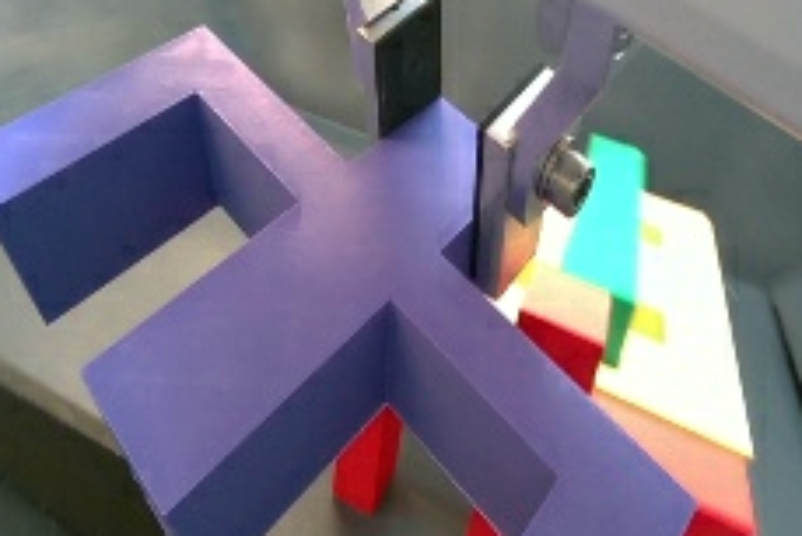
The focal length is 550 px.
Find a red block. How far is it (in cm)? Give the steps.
Pixel: (562, 317)
Endpoints: (520, 313), (603, 340)
Span in the image = √((603 - 520)² + (340 - 313)²) = 87 px
Actual span ≈ 2.8 cm
Distance from the camera = focal length × actual span / span in the image = 550 × 2.8 / 87 = 17.7 cm
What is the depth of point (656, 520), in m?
0.099
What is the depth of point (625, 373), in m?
0.259
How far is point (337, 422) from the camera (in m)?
0.123
